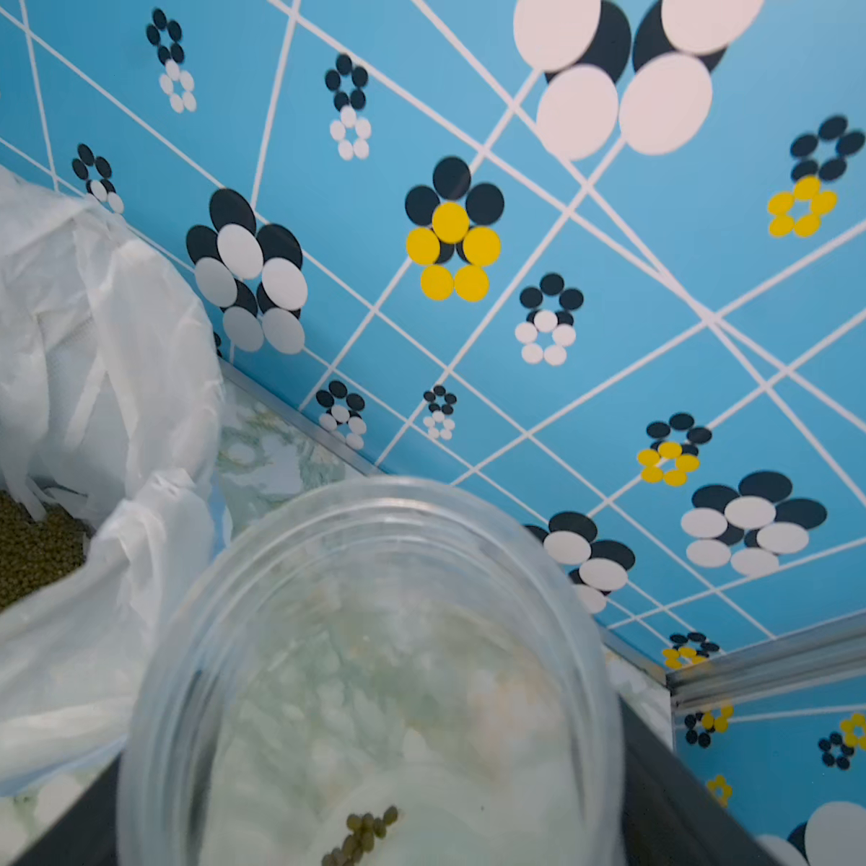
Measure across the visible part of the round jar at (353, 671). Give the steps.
Real size ≈ 7.8 cm
Edge pixels: (148, 671), (607, 671)
Apparent size = 607 - 148 = 459 px
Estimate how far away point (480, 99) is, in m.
0.363
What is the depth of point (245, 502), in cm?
51.5
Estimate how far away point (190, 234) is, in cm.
53.1
